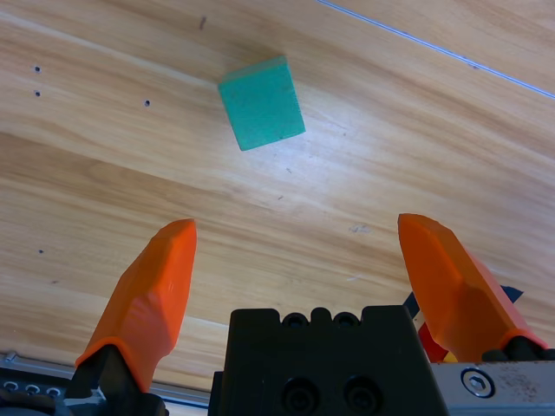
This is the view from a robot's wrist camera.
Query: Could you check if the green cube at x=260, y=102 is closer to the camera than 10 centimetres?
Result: no
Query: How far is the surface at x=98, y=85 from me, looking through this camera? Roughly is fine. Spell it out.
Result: twenty-two centimetres
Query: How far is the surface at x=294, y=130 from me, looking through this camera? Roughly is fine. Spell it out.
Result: twenty centimetres
